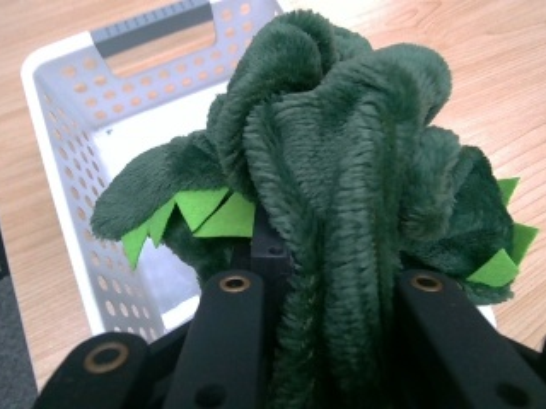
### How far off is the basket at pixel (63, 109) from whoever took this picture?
I'd say 25.1 cm.

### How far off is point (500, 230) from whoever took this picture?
I'd say 9.7 cm.

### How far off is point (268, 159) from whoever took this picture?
I'd say 7.4 cm.

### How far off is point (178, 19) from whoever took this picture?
I'd say 24.4 cm.

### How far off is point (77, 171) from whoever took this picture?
I'd say 22.7 cm.

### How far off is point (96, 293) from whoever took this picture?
I'd say 17.9 cm.

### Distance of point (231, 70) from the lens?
Close to 29.9 cm.

